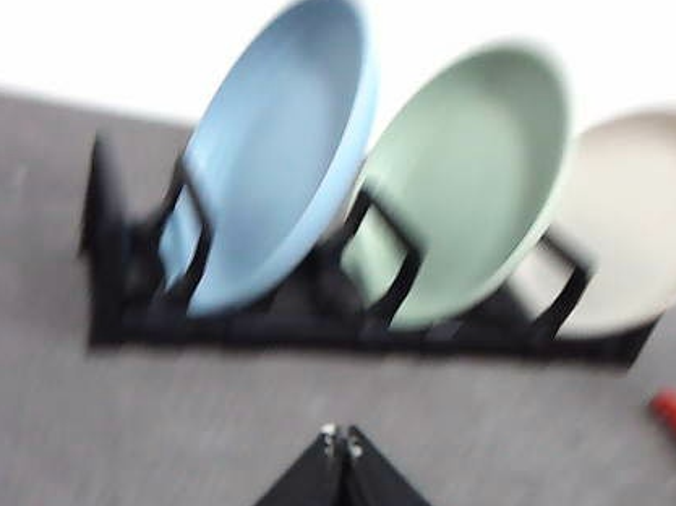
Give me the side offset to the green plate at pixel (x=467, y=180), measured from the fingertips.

Maybe 8.6 cm to the right.

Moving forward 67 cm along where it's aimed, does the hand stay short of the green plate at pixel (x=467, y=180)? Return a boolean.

False

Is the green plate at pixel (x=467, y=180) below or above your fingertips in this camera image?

The green plate at pixel (x=467, y=180) appears above the fingertips in the camera image.

